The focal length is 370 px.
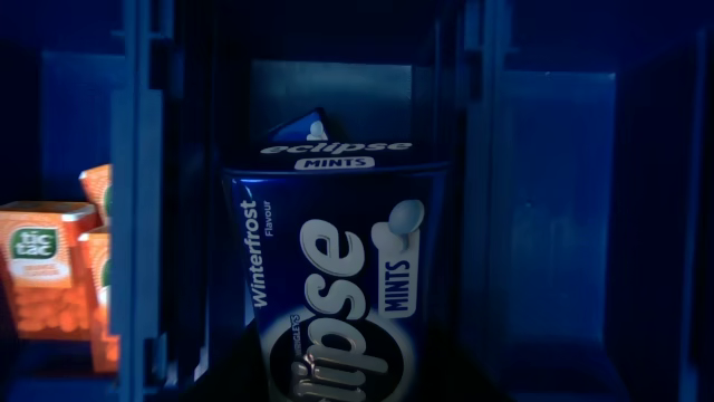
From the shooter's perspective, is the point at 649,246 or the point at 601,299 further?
the point at 601,299

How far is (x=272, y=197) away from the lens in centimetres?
7.0

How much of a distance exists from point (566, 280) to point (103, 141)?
0.24 metres

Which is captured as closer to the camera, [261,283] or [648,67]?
[261,283]

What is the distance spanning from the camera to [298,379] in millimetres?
62

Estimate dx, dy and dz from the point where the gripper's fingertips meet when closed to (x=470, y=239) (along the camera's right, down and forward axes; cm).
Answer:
(3.3, -2.0, 0.6)

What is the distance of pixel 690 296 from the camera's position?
0.14m

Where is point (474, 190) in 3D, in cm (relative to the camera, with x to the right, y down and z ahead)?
(3.4, -0.4, 10.5)

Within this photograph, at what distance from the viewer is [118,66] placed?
0.585 ft

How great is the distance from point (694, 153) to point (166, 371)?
202mm

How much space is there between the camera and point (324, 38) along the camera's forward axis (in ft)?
0.50

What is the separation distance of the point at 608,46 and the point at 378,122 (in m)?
0.10

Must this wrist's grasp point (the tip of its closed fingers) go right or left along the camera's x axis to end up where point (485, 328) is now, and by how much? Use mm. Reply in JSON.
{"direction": "right", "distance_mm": 38}

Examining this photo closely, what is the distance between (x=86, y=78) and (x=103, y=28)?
0.04 metres

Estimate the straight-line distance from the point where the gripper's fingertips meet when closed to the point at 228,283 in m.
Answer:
0.07

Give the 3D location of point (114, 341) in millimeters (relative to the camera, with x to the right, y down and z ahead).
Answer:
(-106, 60, 159)

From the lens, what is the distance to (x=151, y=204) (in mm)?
101

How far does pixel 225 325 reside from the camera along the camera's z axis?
151mm

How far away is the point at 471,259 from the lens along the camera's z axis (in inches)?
4.14

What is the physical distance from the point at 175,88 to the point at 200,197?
3.8 cm

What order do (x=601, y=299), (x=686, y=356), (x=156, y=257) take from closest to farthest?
(x=156, y=257) < (x=686, y=356) < (x=601, y=299)

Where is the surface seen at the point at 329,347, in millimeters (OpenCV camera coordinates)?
(-5, 29, 73)

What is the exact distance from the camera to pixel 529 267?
18.9 cm

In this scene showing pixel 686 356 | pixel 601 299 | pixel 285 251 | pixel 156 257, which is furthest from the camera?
pixel 601 299

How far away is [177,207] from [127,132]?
26 millimetres

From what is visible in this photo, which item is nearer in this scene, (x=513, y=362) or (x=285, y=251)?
(x=285, y=251)

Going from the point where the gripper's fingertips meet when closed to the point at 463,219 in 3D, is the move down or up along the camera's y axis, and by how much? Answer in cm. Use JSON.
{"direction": "up", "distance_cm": 2.6}
